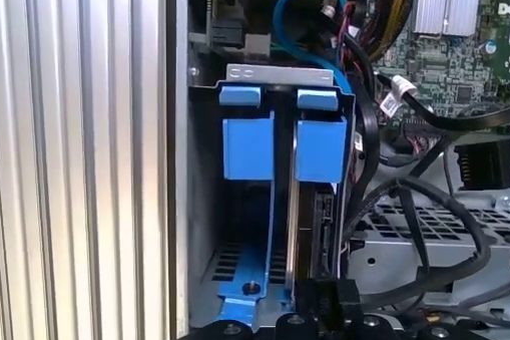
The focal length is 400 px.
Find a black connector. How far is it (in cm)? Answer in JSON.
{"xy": [484, 161], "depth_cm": 11.3}
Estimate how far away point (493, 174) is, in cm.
11.1
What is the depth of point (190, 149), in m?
0.16
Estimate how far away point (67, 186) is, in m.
0.33
